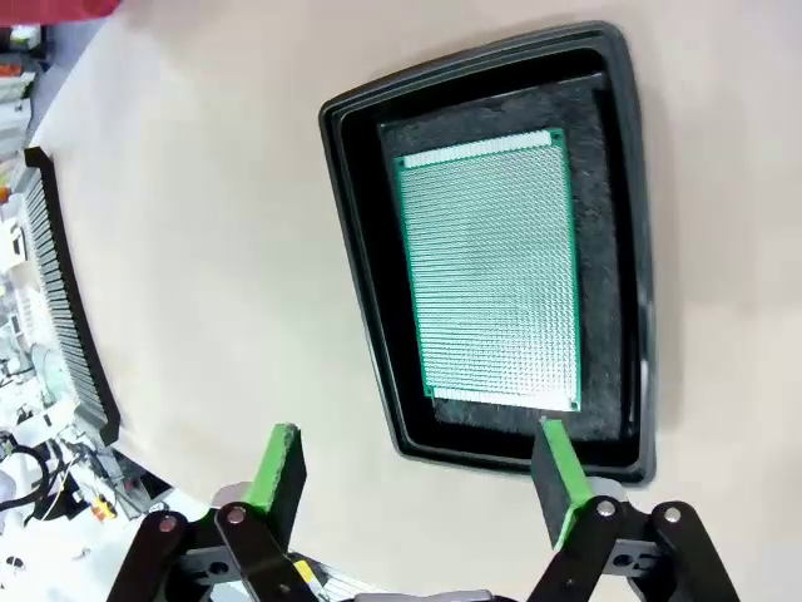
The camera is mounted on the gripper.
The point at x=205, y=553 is 6 inches above the work surface.
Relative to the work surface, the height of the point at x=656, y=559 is 4 inches.
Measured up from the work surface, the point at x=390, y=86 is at 1 inch.
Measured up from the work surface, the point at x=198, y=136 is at 0 inches.
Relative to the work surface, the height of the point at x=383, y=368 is 1 inch.
